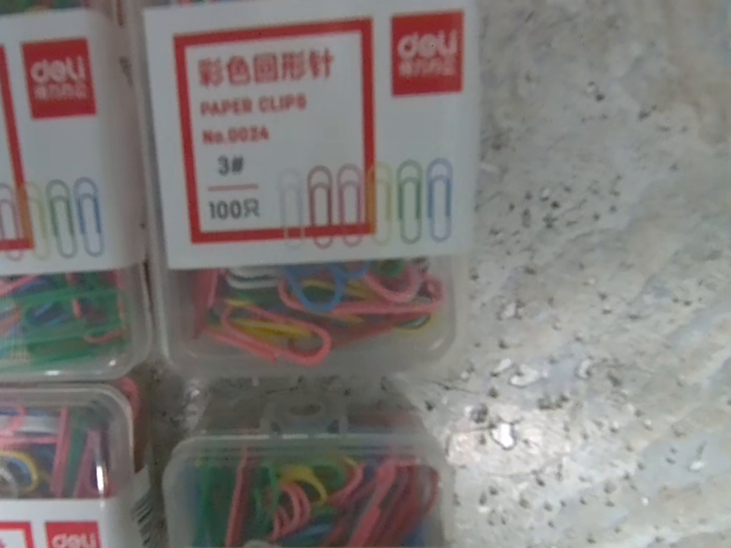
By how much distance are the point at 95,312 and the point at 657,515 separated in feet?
0.41

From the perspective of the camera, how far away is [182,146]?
8.2 centimetres

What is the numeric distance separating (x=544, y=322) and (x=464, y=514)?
0.147 ft

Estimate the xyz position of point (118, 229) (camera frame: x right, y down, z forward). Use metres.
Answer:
(-0.042, -0.007, 0.084)

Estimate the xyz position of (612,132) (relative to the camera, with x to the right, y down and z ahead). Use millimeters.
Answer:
(46, -25, 112)

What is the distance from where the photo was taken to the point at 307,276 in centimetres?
8.7

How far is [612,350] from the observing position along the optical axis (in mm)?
119

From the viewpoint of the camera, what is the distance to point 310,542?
88 mm

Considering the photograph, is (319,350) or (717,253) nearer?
(319,350)

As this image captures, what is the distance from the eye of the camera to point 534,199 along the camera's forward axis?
0.11 meters

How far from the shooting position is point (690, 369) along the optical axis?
12.0cm

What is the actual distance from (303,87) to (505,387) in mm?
73

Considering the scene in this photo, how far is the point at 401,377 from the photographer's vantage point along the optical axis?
115 mm

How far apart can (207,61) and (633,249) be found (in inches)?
3.51

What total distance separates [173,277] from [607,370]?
0.09 meters

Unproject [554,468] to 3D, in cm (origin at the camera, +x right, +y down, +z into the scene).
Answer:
(4.1, 4.1, 12.2)

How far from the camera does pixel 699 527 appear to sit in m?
0.13

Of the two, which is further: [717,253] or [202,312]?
[717,253]

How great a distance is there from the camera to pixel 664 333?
0.12 metres

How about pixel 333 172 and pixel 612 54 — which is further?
pixel 612 54

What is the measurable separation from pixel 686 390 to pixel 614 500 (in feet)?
0.09
